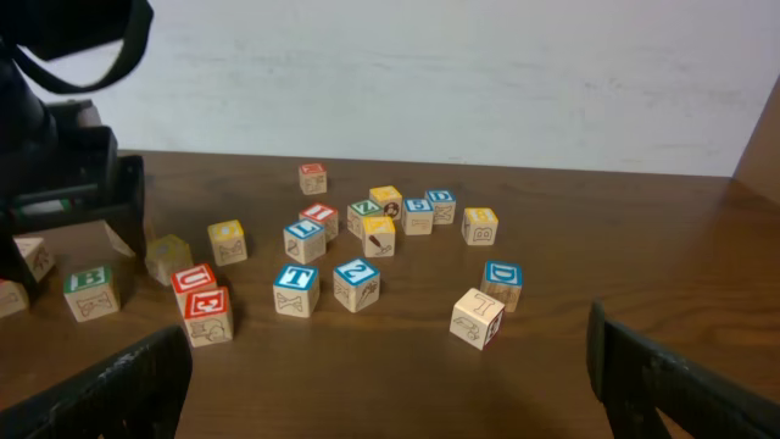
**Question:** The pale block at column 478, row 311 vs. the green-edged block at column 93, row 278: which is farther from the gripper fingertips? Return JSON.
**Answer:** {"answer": "green-edged block"}

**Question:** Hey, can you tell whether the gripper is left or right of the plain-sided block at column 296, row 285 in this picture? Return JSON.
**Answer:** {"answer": "right"}

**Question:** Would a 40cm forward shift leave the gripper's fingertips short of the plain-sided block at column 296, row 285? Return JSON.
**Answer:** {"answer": false}

